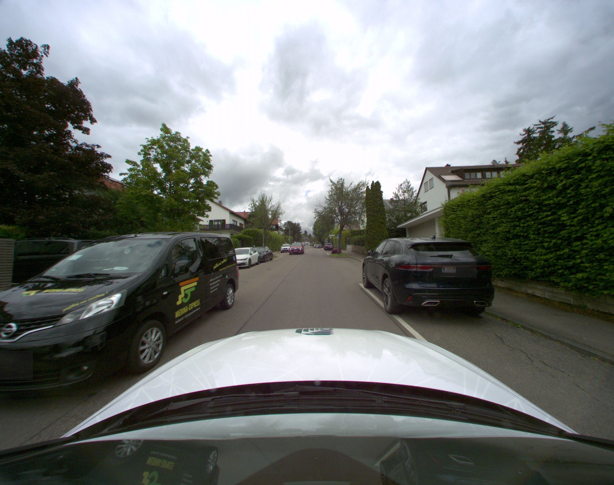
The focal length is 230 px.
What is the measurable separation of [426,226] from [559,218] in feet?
51.2

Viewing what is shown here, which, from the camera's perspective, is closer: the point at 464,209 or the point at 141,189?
the point at 464,209

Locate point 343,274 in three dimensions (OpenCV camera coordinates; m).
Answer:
(1.58, 1.61, 11.20)

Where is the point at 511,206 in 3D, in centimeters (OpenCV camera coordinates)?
(487, -82, 558)

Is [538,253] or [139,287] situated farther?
[538,253]

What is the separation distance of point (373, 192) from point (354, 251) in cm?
1218

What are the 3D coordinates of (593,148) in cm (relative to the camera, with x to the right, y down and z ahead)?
(479, -155, 390)

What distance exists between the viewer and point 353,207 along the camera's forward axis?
2509cm

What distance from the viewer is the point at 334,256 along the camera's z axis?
2554 centimetres

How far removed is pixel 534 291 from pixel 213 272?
307 inches

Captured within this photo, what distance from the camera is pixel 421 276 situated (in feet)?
13.8

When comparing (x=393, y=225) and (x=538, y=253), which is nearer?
(x=538, y=253)

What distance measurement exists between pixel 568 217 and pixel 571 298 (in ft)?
6.12

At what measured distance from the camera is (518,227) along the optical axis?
5.47 m

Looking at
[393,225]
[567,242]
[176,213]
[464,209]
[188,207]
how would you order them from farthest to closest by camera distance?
[393,225] > [176,213] > [188,207] > [464,209] > [567,242]

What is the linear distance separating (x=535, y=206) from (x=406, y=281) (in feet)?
11.6

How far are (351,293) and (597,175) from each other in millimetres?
5424

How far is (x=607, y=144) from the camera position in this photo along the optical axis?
371 centimetres

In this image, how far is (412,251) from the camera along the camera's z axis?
14.6 ft

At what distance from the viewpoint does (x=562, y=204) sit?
4.63 m

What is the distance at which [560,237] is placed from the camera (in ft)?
15.3

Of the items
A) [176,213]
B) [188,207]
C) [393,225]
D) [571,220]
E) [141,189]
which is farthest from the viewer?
[393,225]

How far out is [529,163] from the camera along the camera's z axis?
17.2 feet
